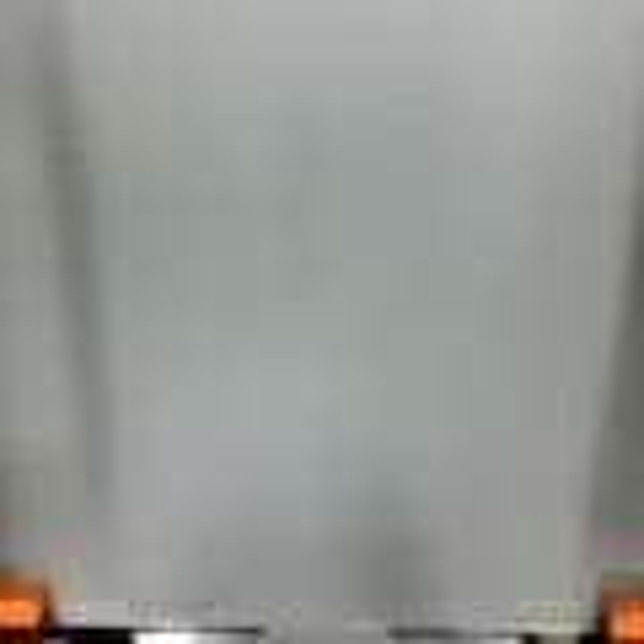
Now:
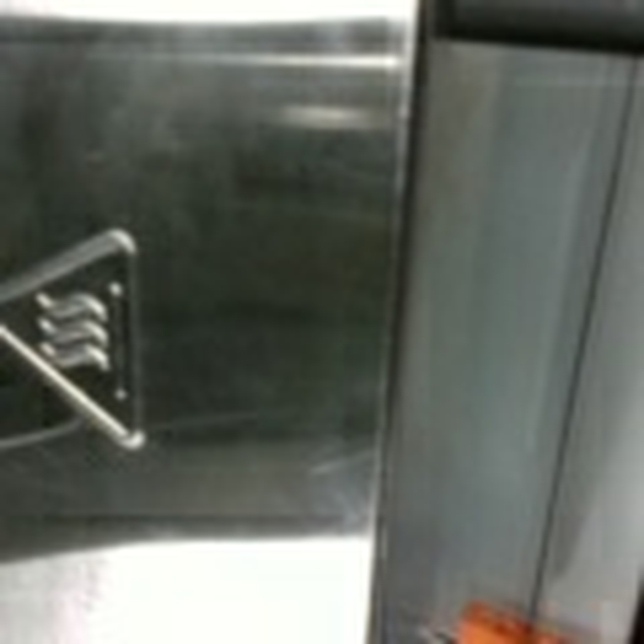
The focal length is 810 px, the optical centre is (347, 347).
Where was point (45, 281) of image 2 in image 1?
out of view
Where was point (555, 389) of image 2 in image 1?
out of view
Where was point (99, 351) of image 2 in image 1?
out of view
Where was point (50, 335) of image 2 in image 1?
out of view
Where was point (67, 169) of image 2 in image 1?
out of view
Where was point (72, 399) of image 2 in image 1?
out of view
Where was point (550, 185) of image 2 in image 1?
out of view
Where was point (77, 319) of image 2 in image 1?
out of view
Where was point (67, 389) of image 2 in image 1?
out of view
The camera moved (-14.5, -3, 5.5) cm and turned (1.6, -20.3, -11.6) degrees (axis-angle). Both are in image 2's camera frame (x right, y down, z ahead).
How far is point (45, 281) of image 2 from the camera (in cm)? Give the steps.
Same point in image 1: out of view, so can't triangulate
Depth by eye: about 12.4 cm
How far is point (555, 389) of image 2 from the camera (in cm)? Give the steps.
Same point in image 1: out of view, so can't triangulate
Depth by eye: about 30.1 cm
